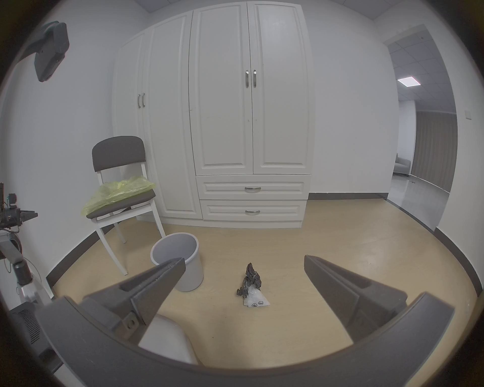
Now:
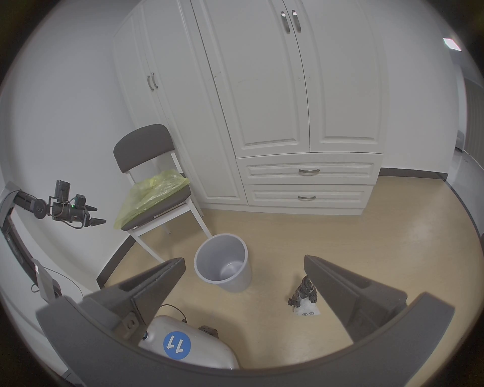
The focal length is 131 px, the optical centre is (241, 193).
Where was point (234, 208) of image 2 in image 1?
[190, 223]
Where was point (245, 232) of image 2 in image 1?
[198, 242]
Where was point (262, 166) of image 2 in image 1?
[216, 184]
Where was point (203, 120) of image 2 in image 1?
[175, 141]
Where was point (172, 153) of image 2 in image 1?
[142, 165]
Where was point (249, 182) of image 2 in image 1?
[205, 197]
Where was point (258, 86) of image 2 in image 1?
[219, 122]
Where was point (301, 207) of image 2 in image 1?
[248, 221]
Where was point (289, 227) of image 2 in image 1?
[238, 238]
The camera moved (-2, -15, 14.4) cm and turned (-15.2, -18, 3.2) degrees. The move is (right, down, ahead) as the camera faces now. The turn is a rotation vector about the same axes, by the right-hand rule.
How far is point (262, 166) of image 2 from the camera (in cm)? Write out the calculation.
Match in image 1: (216, 184)
Lens distortion: small
With the camera's turn undone = (216, 184) rotated by (15.2, 18, -3.2) degrees = (256, 148)
Shift in y = 148 − 166 = -18 px
Pixels from centre = 148 − 193 = -45 px
Depth = (focal length × move down − pixels from centre × move ahead) ÷ shift = (131 × (-15) − (-45) × 14.4) ÷ (-18) = (-1965 − (-648)) ÷ (-18) = -1317 ÷ (-18) = 73.2 cm
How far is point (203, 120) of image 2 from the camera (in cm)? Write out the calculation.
Match in image 1: (175, 141)
Lens distortion: too large to triangulate
Depth by eye ≈ 64.4 cm
